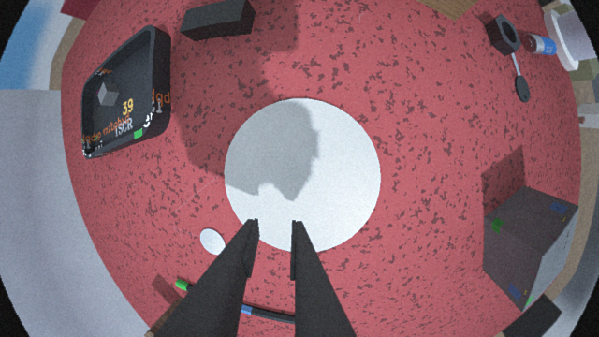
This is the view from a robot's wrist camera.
1. Relative to my fingertips, how far to the side is the block at [218, 20]?
4.0 cm left.
2. In the hand cam, gripper up or down to aim squarely at the tray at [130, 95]?
Up.
3. State whether the coaster at [302, 172] appears left or right of the gripper.
Right.
4. How far to the side of the end effector does the coin at [212, 241] lie?
5.7 cm left.
5. Which way should the end effector shift to line up with the pencil, left or right?
Left.
6. Fingertips to the block at [108, 94], what's the distance?
20.9 cm.
